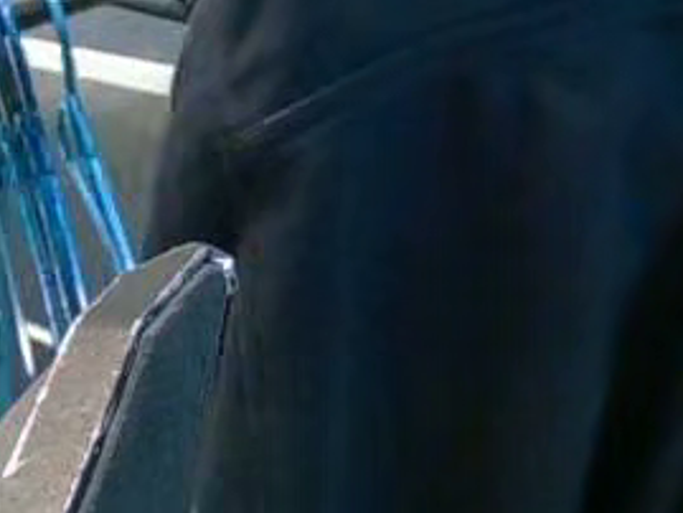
quick check: the surface at (13, 11) or the surface at (166, 509) closer to cam?
A) the surface at (166, 509)
B) the surface at (13, 11)
A
the camera and the surface at (31, 130) less than 0.2 metres apart?
A) No
B) Yes
A
Determine the distance from the surface at (13, 11) to the surface at (166, 509).
A) 0.483 metres
B) 0.314 metres
A
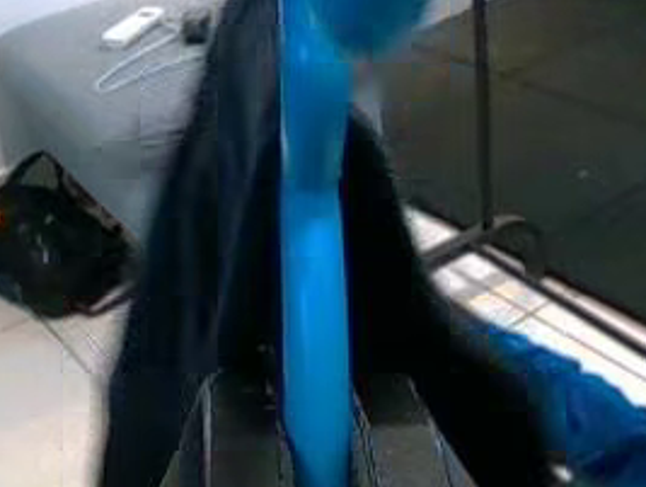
quick check: the blue bar at (315, 284) or the surface at (644, 466) closer to cam?
A) the surface at (644, 466)
B) the blue bar at (315, 284)
B
the camera and the surface at (296, 190) less than 0.05 metres apart?
A) Yes
B) No
B
Determine the distance from the blue bar at (315, 284) to the surface at (308, 30).
0.023 metres
